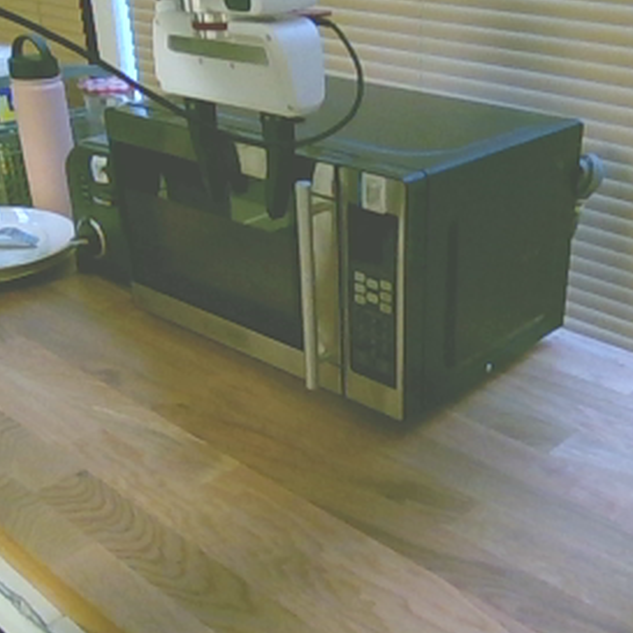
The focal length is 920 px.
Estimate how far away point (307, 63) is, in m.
0.739
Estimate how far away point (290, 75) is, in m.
0.732
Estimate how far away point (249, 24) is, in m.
0.732
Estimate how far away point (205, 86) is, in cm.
81.7
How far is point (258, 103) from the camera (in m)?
0.777
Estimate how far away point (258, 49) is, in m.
0.754
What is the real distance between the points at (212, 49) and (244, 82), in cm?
4.9
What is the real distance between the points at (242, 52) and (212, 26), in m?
0.031
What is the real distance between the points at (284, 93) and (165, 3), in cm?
18.1
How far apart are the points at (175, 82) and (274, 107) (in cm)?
13.8
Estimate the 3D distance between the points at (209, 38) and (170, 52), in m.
0.061
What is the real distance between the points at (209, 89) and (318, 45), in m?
0.124
